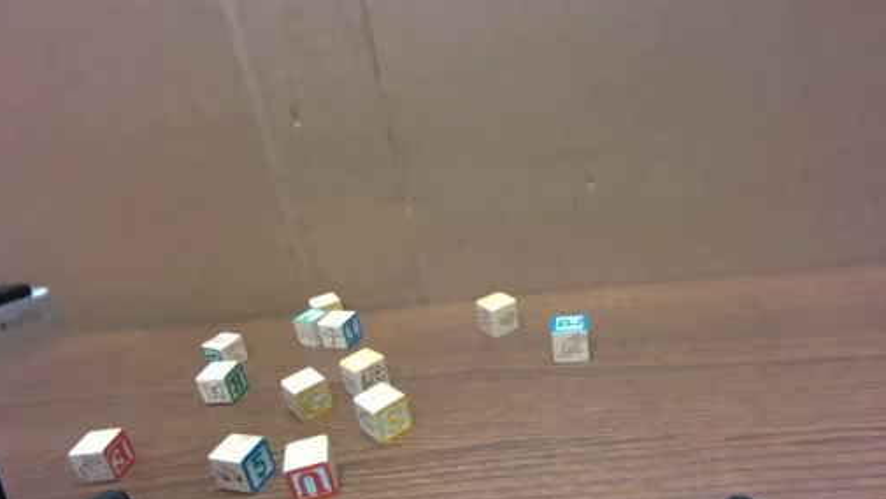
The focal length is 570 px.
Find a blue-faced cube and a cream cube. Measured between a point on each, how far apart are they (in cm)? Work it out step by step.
Blue-faced cube: at (571, 324), depth: about 48.2 cm
Cream cube: at (383, 412), depth: about 42.3 cm
Difference in the image plane: about 16.6 cm
Depth difference = 48.2 - 42.3 = 5.9 cm
Distance = sqrt(difference in the image plane^2 + depth difference^2) = sqrt(16.6^2 + 5.9^2) = 17.6 cm
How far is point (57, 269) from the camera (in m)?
0.762
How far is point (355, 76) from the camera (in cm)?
56.5
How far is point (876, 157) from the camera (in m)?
0.512
